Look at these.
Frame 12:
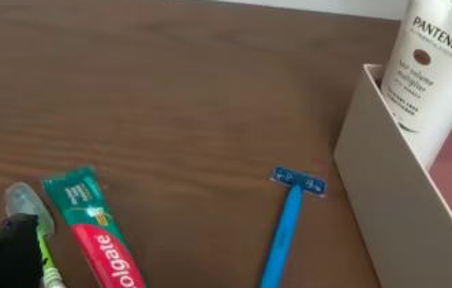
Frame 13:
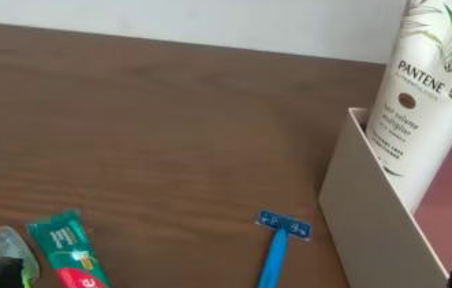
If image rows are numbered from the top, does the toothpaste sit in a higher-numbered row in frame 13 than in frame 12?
yes
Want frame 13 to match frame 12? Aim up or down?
down
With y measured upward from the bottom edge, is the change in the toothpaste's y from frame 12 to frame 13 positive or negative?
negative
